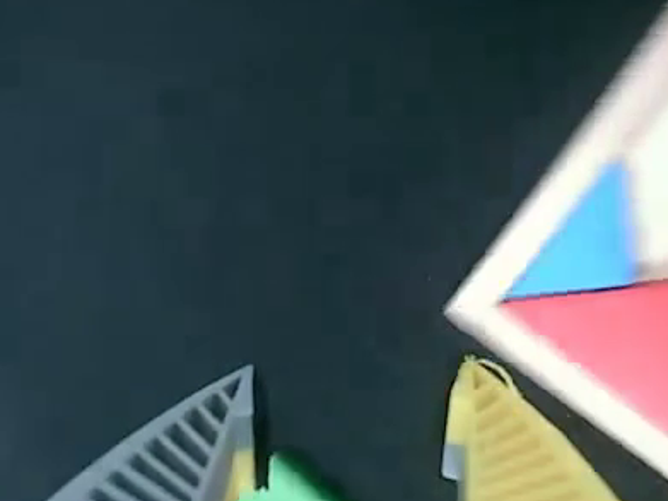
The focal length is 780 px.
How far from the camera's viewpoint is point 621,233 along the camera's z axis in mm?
216

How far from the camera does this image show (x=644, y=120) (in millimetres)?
209

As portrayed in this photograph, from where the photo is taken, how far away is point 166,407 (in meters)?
0.261

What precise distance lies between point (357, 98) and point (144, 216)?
0.259ft

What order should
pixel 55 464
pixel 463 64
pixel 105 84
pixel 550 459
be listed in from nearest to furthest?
pixel 550 459
pixel 463 64
pixel 105 84
pixel 55 464

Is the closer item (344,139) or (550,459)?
(550,459)

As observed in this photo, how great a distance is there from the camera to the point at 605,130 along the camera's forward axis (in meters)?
0.210

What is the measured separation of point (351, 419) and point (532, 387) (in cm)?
5.7

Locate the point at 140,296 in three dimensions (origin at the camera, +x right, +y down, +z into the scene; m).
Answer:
(-0.064, 0.015, 0.255)

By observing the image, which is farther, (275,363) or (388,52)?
(275,363)

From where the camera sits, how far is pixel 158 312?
0.255 metres

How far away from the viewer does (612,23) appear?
206 millimetres

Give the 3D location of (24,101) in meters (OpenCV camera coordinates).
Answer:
(-0.100, -0.048, 0.251)

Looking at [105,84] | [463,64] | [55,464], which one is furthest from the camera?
[55,464]

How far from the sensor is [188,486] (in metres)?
0.097

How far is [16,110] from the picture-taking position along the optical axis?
25.2 cm

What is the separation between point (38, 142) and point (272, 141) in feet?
0.263

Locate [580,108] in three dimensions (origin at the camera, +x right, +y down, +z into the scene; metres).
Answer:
(0.066, -0.038, 0.213)

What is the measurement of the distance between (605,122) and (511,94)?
1.01 inches

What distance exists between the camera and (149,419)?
263 mm

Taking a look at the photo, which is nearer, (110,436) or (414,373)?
(414,373)

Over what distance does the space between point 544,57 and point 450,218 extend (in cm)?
5.0
